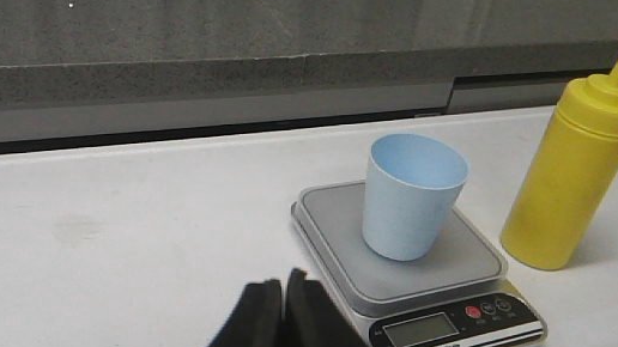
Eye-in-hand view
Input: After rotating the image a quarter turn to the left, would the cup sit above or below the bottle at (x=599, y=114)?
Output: Below.
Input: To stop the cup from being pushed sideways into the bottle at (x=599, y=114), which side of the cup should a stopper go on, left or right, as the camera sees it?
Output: Right.
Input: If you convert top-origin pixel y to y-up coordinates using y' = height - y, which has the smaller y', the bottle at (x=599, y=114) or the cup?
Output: The cup.
